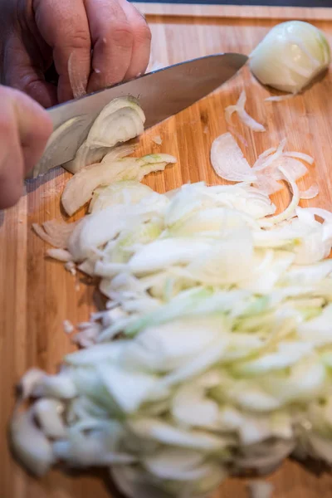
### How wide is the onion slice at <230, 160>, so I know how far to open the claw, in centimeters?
Measured across, the onion slice at <230, 160> comes to 2.5 cm.

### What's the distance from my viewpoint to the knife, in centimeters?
The estimated depth of the knife from the camera is 52.3 cm.

